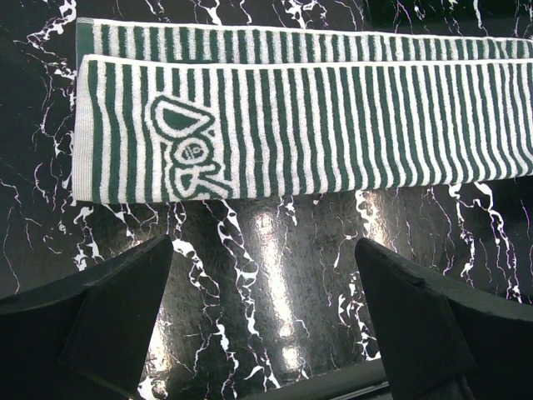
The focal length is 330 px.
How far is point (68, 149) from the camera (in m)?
0.329
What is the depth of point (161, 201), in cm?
34.1
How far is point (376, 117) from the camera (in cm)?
39.3
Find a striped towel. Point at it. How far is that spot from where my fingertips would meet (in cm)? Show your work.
Where the fingertips would meet: at (263, 245), depth ≈ 14.9 cm
Striped towel: at (360, 110), depth ≈ 39.0 cm
Forward = object depth - fingertip depth = 39.0 - 14.9 = 24.1 cm
Right of the fingertips ≈ 11.3 cm
Down from the fingertips ≈ -13.1 cm
Distance = sqrt(forward^2 + right^2 + down^2) = sqrt(24.1^2 + 11.3^2 + (-13.1)^2) = 29.7 cm
